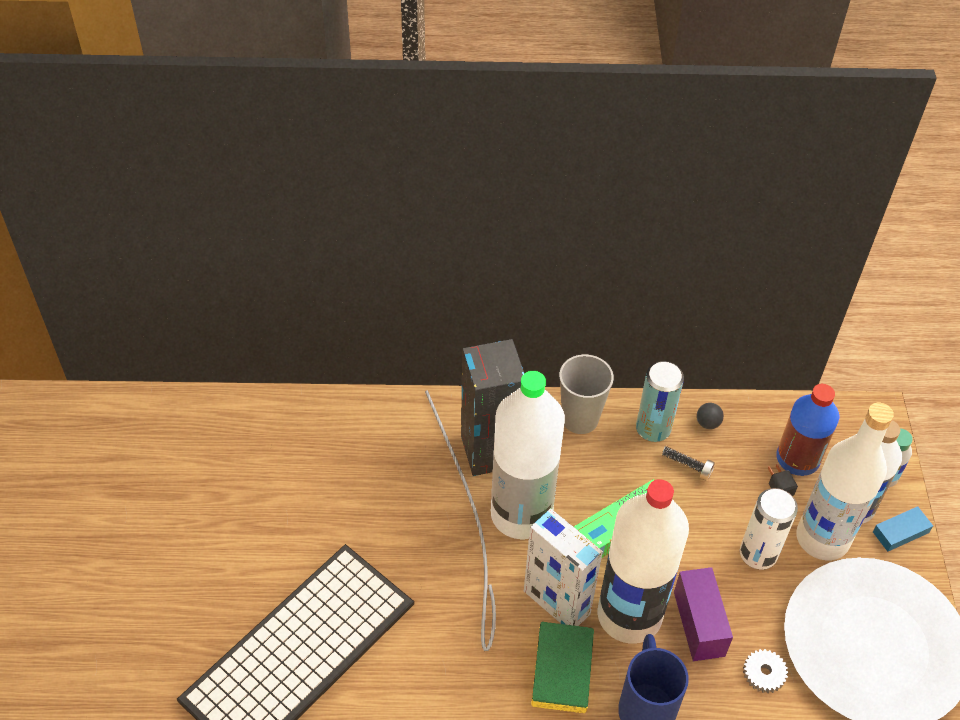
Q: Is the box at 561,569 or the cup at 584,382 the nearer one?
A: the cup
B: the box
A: B
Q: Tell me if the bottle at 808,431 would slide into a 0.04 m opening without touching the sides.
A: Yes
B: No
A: B
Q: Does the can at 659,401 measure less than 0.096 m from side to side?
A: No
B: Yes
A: B
